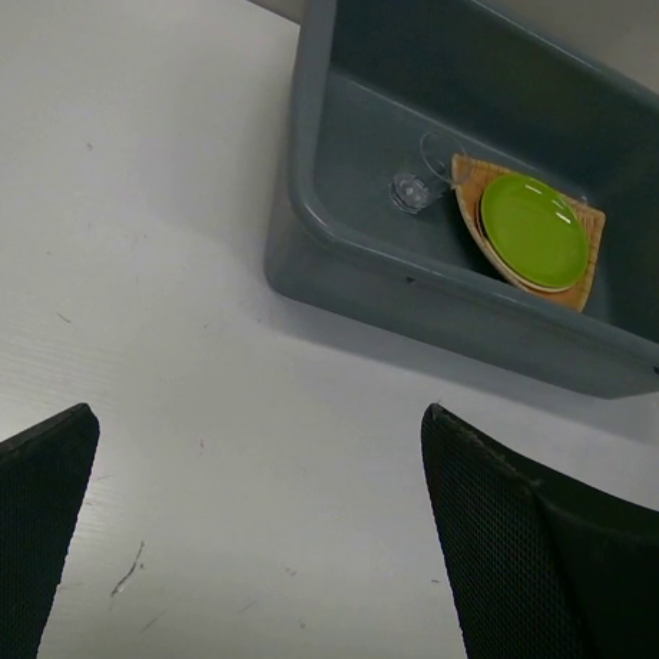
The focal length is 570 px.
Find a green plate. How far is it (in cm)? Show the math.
Location: (533, 229)
Endpoints: (494, 182), (575, 281)
Apparent span = sqrt((575 - 494)^2 + (281 - 182)^2) = 128 px
True span: about 14.5 cm
Depth = focal length * true span / apparent span = 570 * 14.5 / 128 = 64.6 cm
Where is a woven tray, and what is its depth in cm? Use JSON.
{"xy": [470, 192], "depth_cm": 63.0}
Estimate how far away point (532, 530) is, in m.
0.083
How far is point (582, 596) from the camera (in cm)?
6.9
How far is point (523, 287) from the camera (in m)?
0.578
